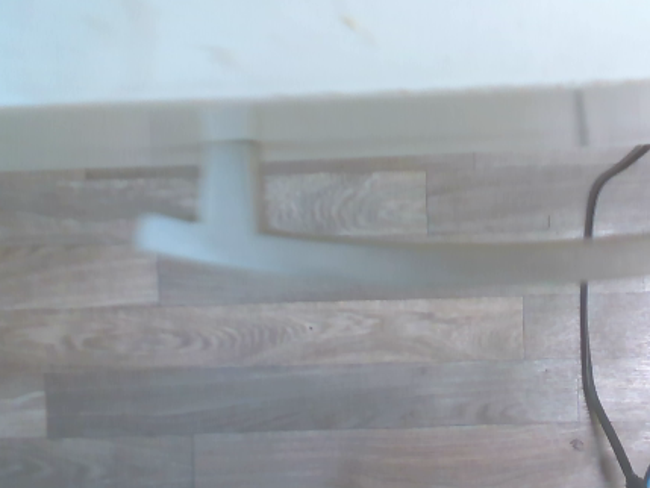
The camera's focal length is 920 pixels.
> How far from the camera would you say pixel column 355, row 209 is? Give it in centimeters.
94.0 cm
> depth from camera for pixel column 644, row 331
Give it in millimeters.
917 mm
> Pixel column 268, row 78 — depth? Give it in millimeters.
118 mm
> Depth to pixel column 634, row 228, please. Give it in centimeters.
91.6 cm
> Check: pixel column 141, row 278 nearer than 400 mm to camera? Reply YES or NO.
NO
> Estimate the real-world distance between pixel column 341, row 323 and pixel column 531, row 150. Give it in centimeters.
26.2 cm
